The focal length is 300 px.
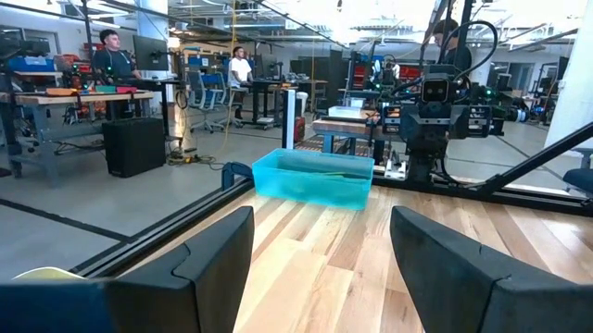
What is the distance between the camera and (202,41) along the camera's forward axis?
4.771 meters

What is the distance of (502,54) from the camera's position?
4.070 meters

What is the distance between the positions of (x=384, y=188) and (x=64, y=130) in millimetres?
3432

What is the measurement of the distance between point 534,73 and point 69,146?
6025 mm

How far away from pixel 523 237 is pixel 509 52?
15.223ft

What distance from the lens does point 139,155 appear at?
10.926ft

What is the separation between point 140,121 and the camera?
328.3 cm

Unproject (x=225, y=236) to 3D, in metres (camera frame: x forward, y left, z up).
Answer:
(0.078, 0.019, -0.018)

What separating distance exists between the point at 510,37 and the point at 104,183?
5.230 meters

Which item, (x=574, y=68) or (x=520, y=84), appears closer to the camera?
(x=574, y=68)

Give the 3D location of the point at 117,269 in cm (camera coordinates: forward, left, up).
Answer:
(39.4, 24.0, -13.3)

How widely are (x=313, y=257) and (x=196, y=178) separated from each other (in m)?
3.097

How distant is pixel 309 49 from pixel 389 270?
471.2 centimetres

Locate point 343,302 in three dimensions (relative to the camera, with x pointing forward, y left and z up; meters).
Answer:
(0.358, -0.054, -0.159)

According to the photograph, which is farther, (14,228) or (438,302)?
(14,228)

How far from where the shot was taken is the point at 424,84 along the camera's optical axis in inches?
21.95

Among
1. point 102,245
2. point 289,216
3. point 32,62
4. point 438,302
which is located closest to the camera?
point 438,302

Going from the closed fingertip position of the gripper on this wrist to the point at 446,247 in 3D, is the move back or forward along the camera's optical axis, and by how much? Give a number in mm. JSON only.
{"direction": "back", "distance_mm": 35}

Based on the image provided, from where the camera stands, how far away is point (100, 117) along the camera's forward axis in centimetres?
348.1

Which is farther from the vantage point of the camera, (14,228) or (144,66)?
(144,66)

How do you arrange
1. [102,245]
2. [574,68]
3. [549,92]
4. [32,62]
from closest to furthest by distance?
[102,245] < [32,62] < [574,68] < [549,92]

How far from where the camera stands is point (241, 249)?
0.287 feet

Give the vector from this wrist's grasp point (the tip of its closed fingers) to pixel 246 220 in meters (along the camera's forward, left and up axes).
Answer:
(-0.017, 0.026, 0.003)

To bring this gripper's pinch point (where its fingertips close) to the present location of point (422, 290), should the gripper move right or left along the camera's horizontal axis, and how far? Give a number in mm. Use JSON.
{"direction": "right", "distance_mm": 25}

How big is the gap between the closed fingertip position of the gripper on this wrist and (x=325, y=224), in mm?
445

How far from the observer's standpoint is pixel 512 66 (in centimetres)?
406.9

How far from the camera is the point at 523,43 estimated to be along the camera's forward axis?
3.943 metres
